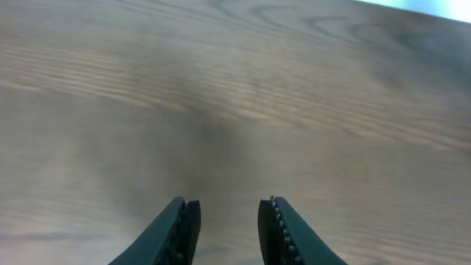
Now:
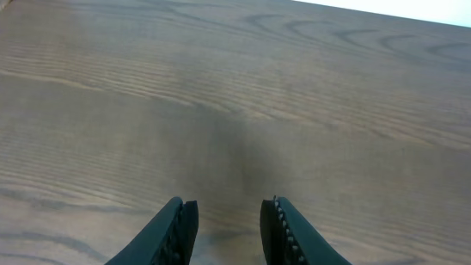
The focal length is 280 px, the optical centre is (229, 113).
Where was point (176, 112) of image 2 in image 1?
[131, 114]
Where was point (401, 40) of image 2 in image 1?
[370, 28]
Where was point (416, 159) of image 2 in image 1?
[383, 158]
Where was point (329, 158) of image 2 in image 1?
[299, 161]
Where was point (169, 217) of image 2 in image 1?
on the gripper
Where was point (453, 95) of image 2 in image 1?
[417, 88]
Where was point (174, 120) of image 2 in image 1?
[128, 124]
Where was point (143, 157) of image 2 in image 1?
[93, 170]
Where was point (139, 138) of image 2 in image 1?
[87, 147]
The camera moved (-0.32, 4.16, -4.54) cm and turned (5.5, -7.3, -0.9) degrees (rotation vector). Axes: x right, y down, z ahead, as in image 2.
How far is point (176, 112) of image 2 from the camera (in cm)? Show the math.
In image 1: (131, 114)
Lens distortion: small
Without the rotation = (131, 114) rotated by (-5.5, 7.3, 0.9) degrees = (169, 139)
Parallax in y = 139 − 112 = 27 px
Pixels from centre = 139 − 113 = 26 px
Depth = (focal length × move down − pixels from centre × move ahead) / parallax = (280 × 4.16 − 26 × (-4.54)) / 27 = (1164.8 − (-118.04)) / 27 = 1282.84 / 27 = 47.5 cm
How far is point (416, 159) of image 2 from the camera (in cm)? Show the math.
In image 1: (383, 158)
Lens distortion: small
Without the rotation = (383, 158) rotated by (-5.5, 7.3, 0.9) degrees = (436, 194)
Parallax in y = 194 − 159 = 35 px
Pixels from centre = 194 − 113 = 81 px
Depth = (focal length × move down − pixels from centre × move ahead) / parallax = (280 × 4.16 − 81 × (-4.54)) / 35 = (1164.8 − (-367.74)) / 35 = 1532.54 / 35 = 43.8 cm
